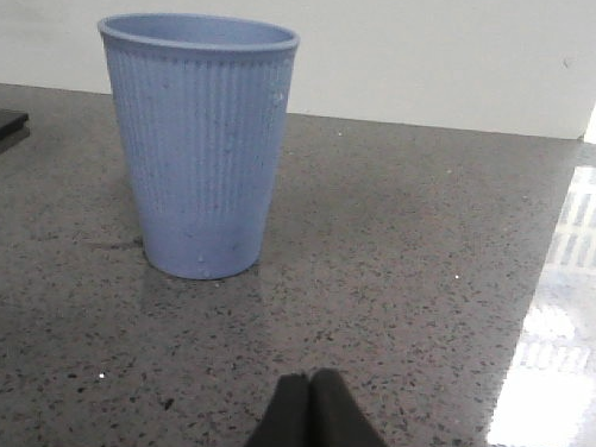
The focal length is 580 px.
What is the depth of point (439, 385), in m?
0.22
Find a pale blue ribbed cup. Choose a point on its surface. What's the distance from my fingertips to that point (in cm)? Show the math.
Where the fingertips would meet: at (318, 415), depth ≈ 11.7 cm
Pale blue ribbed cup: at (201, 140), depth ≈ 23.2 cm
Ahead = object depth - fingertip depth = 23.2 - 11.7 = 11.5 cm
Right of the fingertips ≈ -4.6 cm
Down from the fingertips ≈ -7.8 cm
Distance = sqrt(ahead^2 + right^2 + down^2) = sqrt(11.5^2 + (-4.6)^2 + (-7.8)^2) = 14.6 cm
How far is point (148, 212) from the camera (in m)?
0.26
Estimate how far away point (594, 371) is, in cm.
24.1
